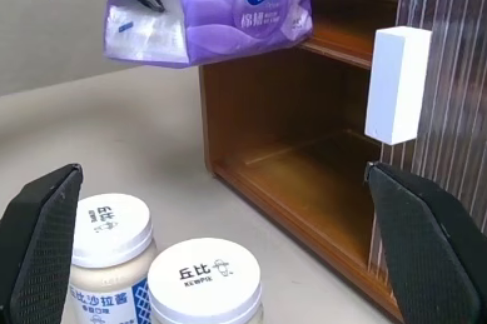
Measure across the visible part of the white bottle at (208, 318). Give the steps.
Actual span ≈ 5.2 cm
Opposite edges: (151, 320), (261, 318)
Span in the image = √((261 - 151)² + (320 - 318)²) = 110 px
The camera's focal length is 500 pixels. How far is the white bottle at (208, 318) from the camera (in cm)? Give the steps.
Distance = focal length × actual span / span in the image = 500 × 5.2 / 110 = 23.6 cm
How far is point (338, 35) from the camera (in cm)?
32.9
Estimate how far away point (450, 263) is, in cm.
7.5
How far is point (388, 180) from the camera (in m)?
0.100
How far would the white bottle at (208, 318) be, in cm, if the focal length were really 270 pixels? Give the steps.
Distance = focal length × actual span / span in the image = 270 × 5.2 / 110 = 12.8 cm
